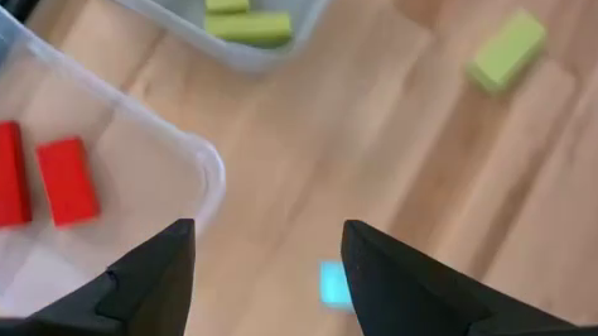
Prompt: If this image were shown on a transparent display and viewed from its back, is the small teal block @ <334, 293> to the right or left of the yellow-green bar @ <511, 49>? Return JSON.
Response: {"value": "right"}

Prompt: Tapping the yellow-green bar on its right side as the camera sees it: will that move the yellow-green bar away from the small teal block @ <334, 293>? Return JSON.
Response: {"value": "no"}

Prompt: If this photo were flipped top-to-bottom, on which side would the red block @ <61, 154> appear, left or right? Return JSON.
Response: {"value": "left"}

